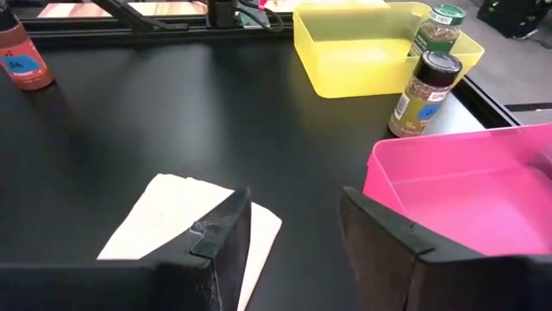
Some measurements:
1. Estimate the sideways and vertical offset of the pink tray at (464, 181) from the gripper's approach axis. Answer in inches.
8.4 inches right, then 3.6 inches down
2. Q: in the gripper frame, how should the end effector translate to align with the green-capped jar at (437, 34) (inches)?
8.7 inches right, then 2.9 inches up
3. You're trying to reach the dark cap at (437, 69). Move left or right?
right
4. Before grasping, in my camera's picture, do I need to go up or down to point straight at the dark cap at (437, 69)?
up
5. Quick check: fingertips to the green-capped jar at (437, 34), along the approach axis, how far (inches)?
13.1 inches
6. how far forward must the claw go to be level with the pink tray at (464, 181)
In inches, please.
7.8 inches
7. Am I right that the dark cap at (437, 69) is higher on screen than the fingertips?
yes
